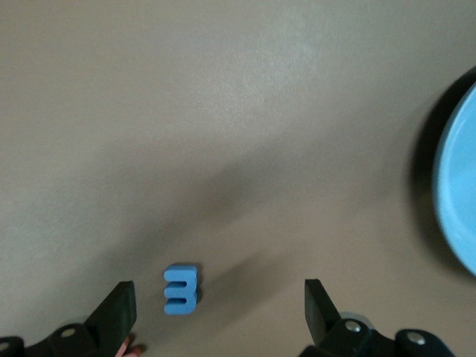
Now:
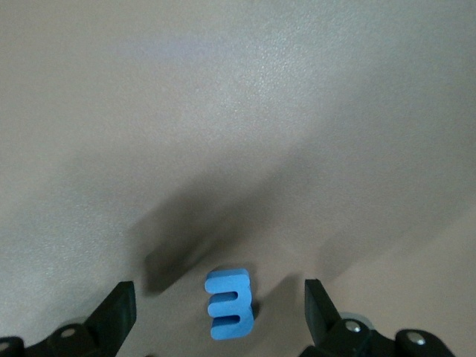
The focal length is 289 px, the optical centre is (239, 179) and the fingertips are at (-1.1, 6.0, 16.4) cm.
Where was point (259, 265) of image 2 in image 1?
[205, 264]
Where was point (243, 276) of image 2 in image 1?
[192, 271]
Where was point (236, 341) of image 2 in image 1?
[182, 317]
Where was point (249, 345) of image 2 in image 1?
[192, 320]
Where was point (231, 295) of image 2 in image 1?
[182, 284]
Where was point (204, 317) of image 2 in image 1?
[161, 297]
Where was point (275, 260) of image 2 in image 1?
[218, 260]
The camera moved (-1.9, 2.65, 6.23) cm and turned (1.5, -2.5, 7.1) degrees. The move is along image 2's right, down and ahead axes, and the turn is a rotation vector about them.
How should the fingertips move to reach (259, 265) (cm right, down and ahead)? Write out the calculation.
Match in image 1: (205, 264)
Lens distortion: small
Without the rotation = (205, 264) rotated by (-1.5, 2.5, -7.1) degrees = (229, 275)
Shift in x = 229 − 259 = -30 px
Pixels from centre = 229 − 239 = -10 px
Depth = (focal length × move right − pixels from centre × move ahead) ÷ shift = (289 × (-1.9) − (-10) × 6.23) ÷ (-30) = (-549.1 − (-62.3)) ÷ (-30) = -486.8 ÷ (-30) = 16.2 cm
Right of the camera = (x − centre x) × depth ÷ focal length = (259 − 239) × 16.2 ÷ 289 = 1.1 cm
Down from the camera = (y − centre y) × depth ÷ focal length = (265 − 179) × 16.2 ÷ 289 = 4.8 cm
From the fingertips = (right, down, depth) − fingertips = (1.1, 4.8, 16.2) − (-1.1, 6.0, 16.4) = (2.2, -1.2, -0.2) cm
Is that point where the fingertips would close? maybe
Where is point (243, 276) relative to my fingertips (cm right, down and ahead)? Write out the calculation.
Match in image 1: (192, 271)
Lens distortion: small
Without the rotation = (192, 271) rotated by (-1.5, 2.5, -7.1) degrees = (217, 283)
Shift in x = 217 − 243 = -26 px
Pixels from centre = 217 − 239 = -22 px
Depth = (focal length × move right − pixels from centre × move ahead) ÷ shift = (289 × (-1.9) − (-22) × 6.23) ÷ (-26) = (-549.1 − (-137.06)) ÷ (-26) = -412.04 ÷ (-26) = 15.8 cm
Right of the camera = (x − centre x) × depth ÷ focal length = (243 − 239) × 15.8 ÷ 289 = 0.2 cm
Down from the camera = (y − centre y) × depth ÷ focal length = (276 − 179) × 15.8 ÷ 289 = 5.3 cm
From the fingertips = (right, down, depth) − fingertips = (0.2, 5.3, 15.8) − (-1.1, 6.0, 16.4) = (1.3, -0.7, -0.6) cm
Is that point where the fingertips would close? yes
